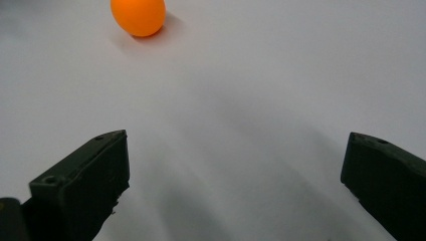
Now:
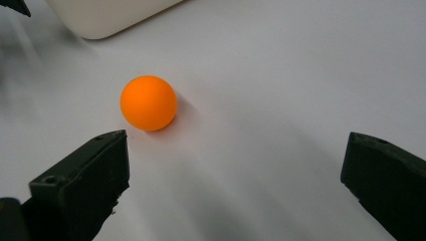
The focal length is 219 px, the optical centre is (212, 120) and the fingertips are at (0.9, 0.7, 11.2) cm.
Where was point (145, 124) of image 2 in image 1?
[134, 28]
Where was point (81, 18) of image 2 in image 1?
out of view
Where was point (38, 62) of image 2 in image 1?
out of view
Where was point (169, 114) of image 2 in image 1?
[157, 23]
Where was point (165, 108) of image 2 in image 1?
[153, 16]
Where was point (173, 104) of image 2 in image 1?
[161, 14]
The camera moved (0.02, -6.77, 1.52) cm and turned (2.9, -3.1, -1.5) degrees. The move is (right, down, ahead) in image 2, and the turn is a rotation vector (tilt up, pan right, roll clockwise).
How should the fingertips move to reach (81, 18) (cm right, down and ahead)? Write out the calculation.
In image 1: out of view, so can't triangulate
Depth by eye: about 21.6 cm
Right of the camera: about -13.0 cm
Down from the camera: about -10.2 cm
From the fingertips = (right, down, depth) - fingertips = (-13.0, -10.2, 21.6) - (0.9, 0.7, 11.2) = (-13.9, -10.9, 10.4) cm
Between the fingers? no
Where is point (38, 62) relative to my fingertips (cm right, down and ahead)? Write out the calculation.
In image 1: out of view, so can't triangulate
Depth by eye: about 23.5 cm
Right of the camera: about -18.9 cm
Down from the camera: about -6.3 cm
From the fingertips = (right, down, depth) - fingertips = (-18.9, -6.3, 23.5) - (0.9, 0.7, 11.2) = (-19.8, -7.0, 12.3) cm
Between the fingers? no
